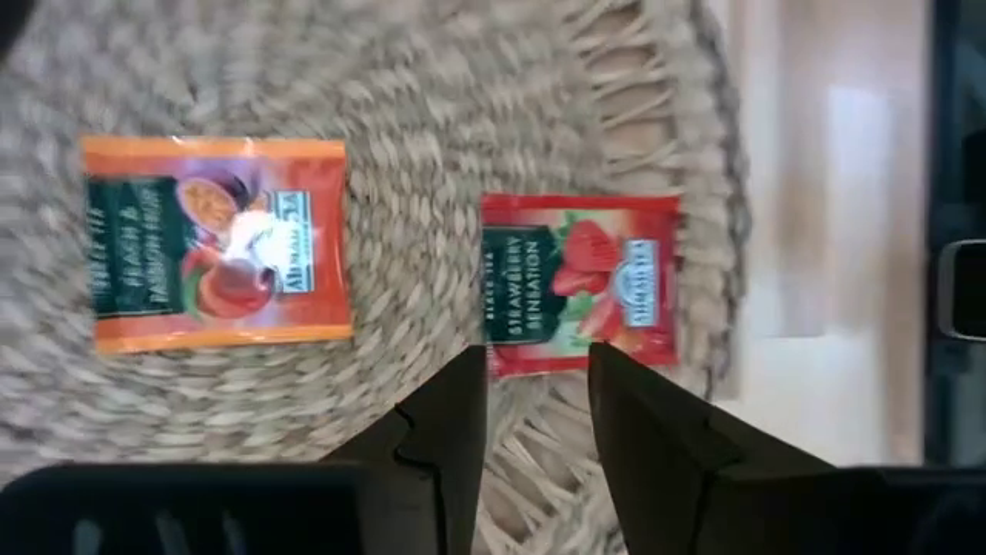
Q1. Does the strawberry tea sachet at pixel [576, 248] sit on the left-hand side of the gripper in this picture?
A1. No

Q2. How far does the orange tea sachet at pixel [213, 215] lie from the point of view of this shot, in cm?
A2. 15.7cm

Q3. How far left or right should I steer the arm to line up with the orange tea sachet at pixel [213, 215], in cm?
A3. Left by 10.0cm

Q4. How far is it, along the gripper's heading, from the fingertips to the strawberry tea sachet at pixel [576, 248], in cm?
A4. 8.4cm

